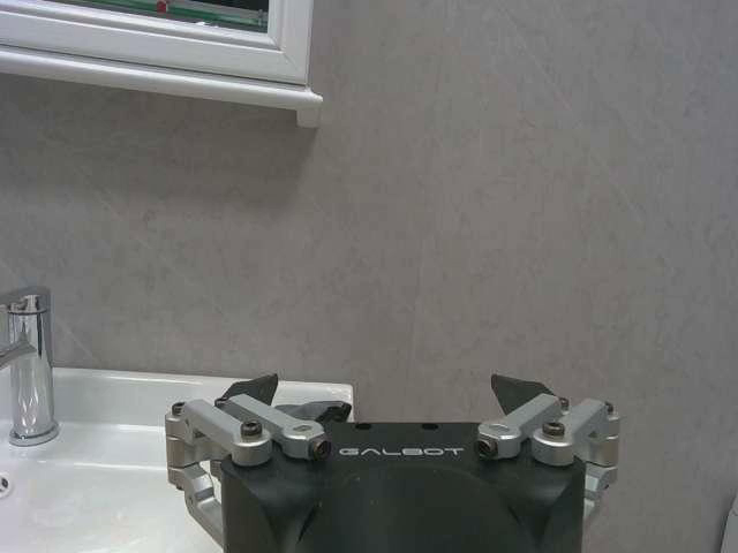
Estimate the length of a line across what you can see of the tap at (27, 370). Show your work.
True span ≈ 18.9 cm
Edge pixels: (22, 288), (32, 445)
Apparent span = √((32 − 22)² + (445 − 288)²) = 157 px
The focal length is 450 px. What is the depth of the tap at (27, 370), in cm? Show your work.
Distance = focal length × true span / apparent span = 450 × 18.9 / 157 = 54.2 cm
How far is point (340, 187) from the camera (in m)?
0.617
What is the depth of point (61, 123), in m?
0.563
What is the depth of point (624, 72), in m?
0.617
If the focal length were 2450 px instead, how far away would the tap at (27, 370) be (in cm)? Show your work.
Distance = focal length × true span / apparent span = 2450 × 18.9 / 157 = 294.9 cm
